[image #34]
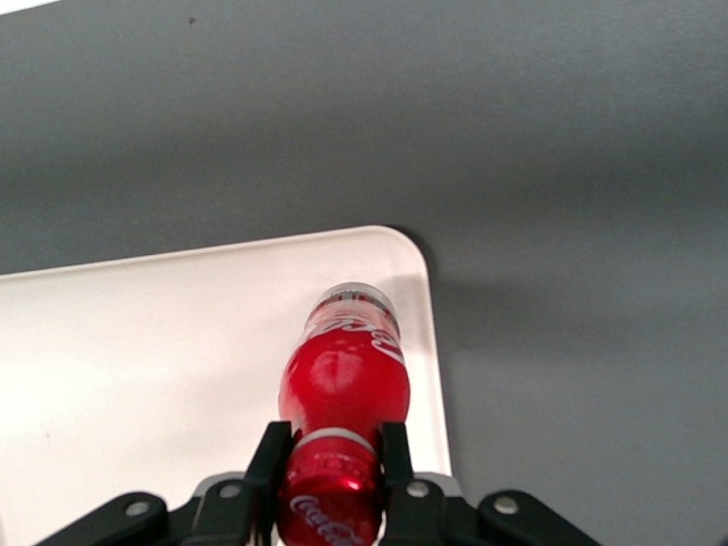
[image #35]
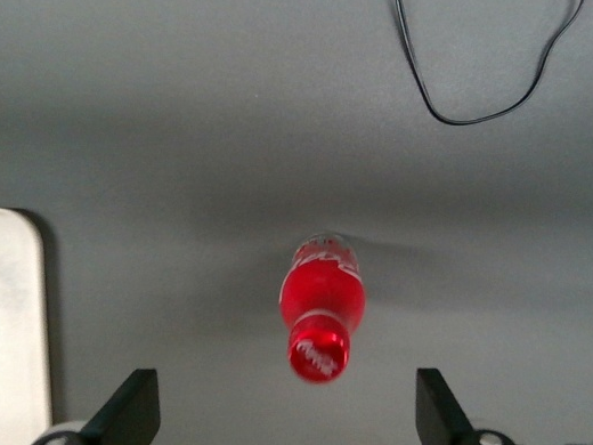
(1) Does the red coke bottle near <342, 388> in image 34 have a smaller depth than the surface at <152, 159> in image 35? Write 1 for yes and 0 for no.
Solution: 1
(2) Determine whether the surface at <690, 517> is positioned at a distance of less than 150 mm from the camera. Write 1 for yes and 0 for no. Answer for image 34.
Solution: 0
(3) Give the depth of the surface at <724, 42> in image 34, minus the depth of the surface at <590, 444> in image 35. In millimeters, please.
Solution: -73 mm.
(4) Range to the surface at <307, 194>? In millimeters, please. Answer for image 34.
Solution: Roughly 343 mm.
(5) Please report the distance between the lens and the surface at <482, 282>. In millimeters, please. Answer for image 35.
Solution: Roughly 366 mm.
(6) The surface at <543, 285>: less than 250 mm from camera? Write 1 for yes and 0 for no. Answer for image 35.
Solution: 0
